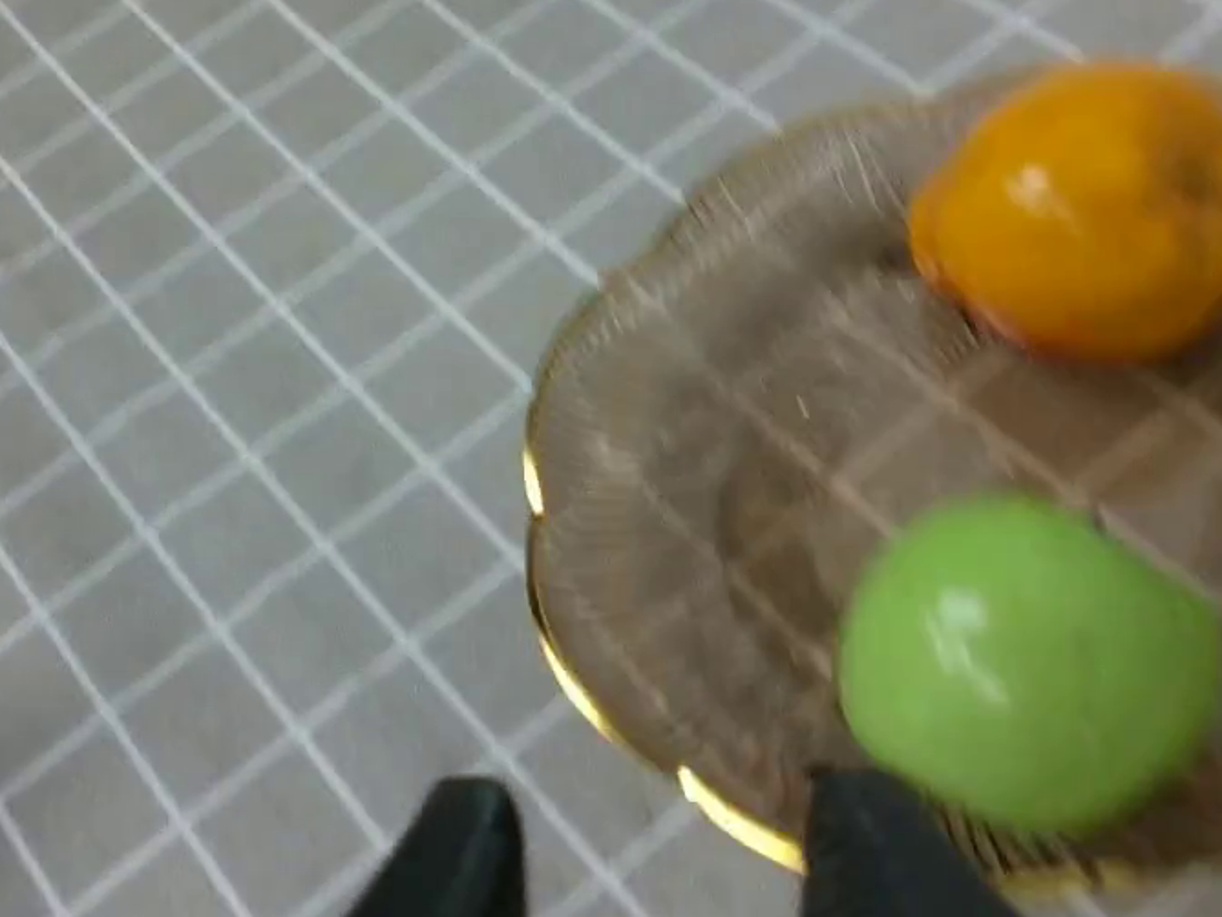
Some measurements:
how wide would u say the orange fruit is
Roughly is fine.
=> approximately 8 cm
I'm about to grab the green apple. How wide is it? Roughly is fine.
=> approximately 8 cm
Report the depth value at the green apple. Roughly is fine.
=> approximately 33 cm
